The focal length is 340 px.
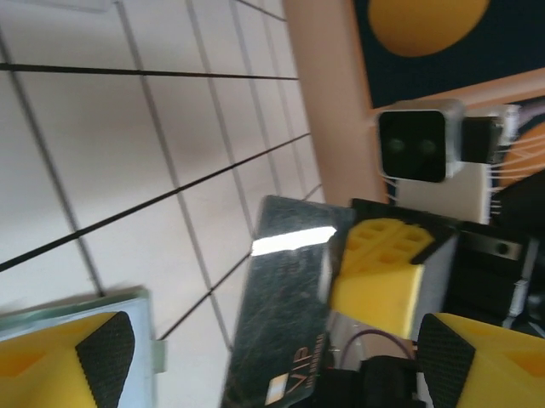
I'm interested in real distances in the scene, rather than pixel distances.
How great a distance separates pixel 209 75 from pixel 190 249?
188 millimetres

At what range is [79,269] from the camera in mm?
205

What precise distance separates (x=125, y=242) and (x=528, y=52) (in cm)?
64.6

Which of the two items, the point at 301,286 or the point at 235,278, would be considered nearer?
the point at 301,286

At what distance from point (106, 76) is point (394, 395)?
0.450 m

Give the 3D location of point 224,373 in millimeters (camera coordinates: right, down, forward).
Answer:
(-44, 160, 319)

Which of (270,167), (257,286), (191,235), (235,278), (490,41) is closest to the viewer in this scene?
(257,286)

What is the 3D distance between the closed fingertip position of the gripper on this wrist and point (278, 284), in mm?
27

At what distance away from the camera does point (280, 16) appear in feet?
1.871

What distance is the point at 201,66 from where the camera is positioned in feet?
1.137

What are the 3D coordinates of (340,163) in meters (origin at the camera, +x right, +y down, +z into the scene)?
(0.141, -0.086, 0.687)

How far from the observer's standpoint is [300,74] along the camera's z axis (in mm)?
634

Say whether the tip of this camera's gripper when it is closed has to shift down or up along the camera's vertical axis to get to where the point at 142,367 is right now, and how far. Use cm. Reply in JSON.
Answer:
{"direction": "down", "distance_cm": 7.5}

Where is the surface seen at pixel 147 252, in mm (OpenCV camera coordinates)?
(-94, 36, 255)

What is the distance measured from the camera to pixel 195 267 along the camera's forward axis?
301 mm

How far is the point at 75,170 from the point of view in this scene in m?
0.210

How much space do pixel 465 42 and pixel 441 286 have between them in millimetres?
556

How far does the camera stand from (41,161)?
0.193 metres

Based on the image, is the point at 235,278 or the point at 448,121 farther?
the point at 235,278

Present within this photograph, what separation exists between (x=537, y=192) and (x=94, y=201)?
0.951 ft

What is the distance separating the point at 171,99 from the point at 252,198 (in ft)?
0.508

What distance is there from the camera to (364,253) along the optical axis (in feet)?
0.516

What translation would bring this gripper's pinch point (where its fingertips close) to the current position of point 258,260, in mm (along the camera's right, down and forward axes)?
(-6, -16, 18)

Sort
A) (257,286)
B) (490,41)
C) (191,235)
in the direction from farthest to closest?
(490,41), (191,235), (257,286)

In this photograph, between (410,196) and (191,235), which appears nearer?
(410,196)

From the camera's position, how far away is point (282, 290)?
0.122 meters

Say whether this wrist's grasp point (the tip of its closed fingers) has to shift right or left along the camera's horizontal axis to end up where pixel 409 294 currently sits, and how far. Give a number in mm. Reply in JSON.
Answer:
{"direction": "right", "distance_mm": 57}
